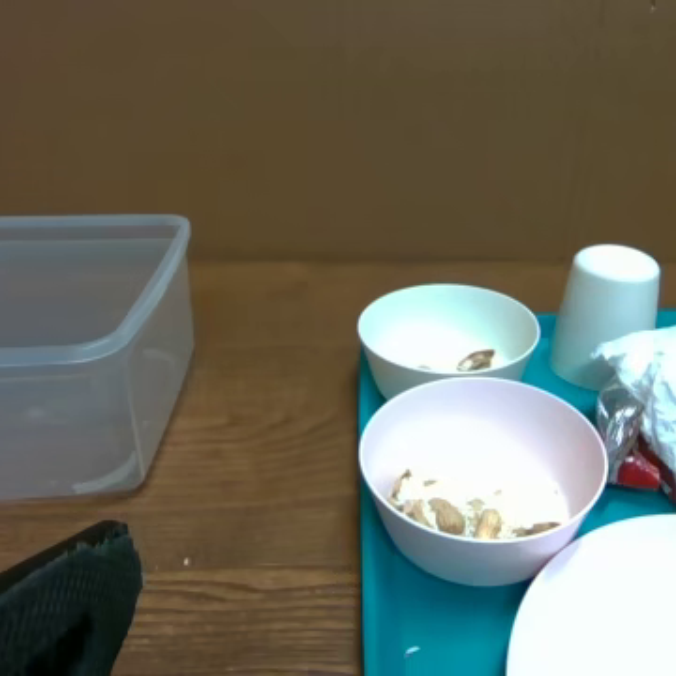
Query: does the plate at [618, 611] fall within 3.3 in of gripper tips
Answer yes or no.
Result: no
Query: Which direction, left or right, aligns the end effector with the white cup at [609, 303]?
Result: right
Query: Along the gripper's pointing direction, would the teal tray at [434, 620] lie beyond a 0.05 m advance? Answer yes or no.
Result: yes
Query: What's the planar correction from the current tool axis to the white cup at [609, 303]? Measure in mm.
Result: right 116 mm, down 80 mm
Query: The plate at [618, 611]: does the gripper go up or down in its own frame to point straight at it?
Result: down
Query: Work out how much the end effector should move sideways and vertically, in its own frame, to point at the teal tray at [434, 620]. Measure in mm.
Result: right 3 mm, down 154 mm
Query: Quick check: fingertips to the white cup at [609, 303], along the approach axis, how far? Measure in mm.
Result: ~293 mm
